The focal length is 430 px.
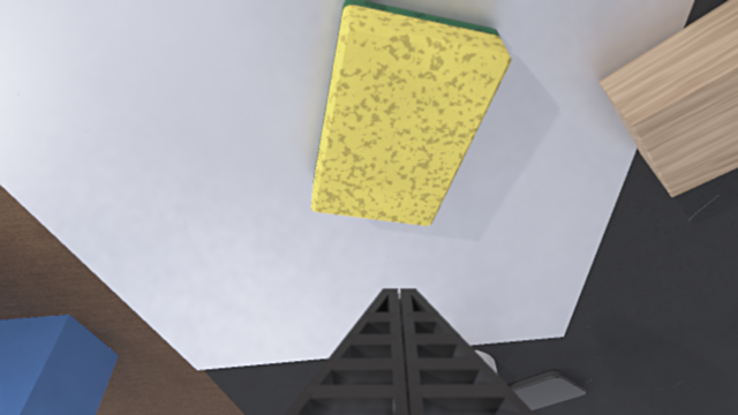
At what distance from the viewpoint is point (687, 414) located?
1.818 ft

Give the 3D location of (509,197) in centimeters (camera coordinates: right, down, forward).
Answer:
(8.2, -0.6, 25.4)

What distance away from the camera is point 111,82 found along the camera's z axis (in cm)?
19.3

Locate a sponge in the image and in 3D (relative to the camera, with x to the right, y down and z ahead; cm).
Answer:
(401, 111), at (1.4, -4.0, 17.9)

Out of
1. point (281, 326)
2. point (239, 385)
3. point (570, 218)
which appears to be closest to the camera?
point (570, 218)

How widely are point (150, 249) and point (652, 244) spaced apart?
0.332 m

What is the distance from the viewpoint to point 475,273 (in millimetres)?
310

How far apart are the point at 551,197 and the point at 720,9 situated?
4.51 inches

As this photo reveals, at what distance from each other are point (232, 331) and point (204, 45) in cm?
25.3

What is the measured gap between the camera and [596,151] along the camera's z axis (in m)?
0.230

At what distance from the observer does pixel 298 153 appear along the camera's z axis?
22.6 cm

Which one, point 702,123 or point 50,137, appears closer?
point 702,123

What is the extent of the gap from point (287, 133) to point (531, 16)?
121 millimetres

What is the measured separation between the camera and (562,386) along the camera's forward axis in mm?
451

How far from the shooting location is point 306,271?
0.303m

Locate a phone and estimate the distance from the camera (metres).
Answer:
(548,389), 0.455 metres

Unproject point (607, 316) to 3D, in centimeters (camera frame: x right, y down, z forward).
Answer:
(19.9, 9.1, 36.2)

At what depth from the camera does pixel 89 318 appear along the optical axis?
6.869ft

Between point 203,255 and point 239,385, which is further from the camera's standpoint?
point 239,385
